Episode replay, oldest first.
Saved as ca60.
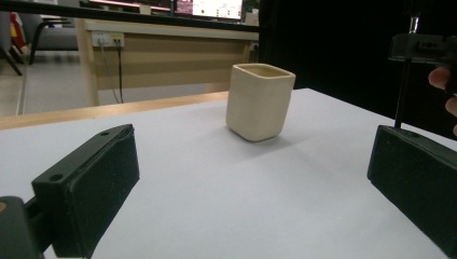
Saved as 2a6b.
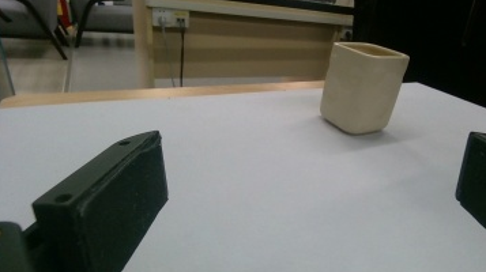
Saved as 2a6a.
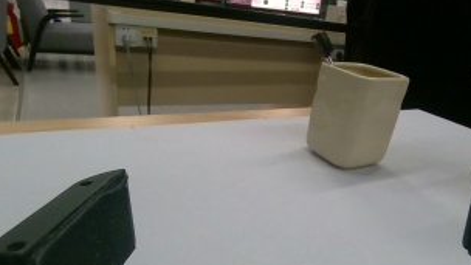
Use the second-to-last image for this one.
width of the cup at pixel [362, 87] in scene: 10 cm
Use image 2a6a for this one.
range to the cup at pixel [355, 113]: 36 cm
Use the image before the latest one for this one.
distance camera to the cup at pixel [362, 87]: 36 cm
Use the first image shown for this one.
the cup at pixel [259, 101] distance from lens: 34 cm
